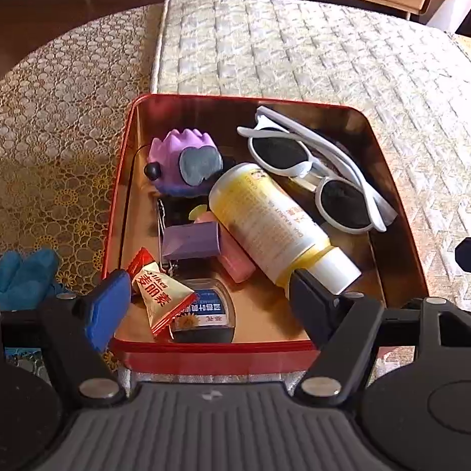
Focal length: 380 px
If the purple toy at (184, 160) and the plastic bottle at (266, 222) were accidentally swapped, on which side of the plastic bottle at (266, 222) would the purple toy at (184, 160) then be, left or right? Format: JSON Answer: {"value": "right"}
Which side of the plastic bottle at (266, 222), right or left from the camera's view, can a gripper come in from sideways with no risk of bumping the purple toy at (184, 160)? Format: JSON Answer: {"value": "right"}
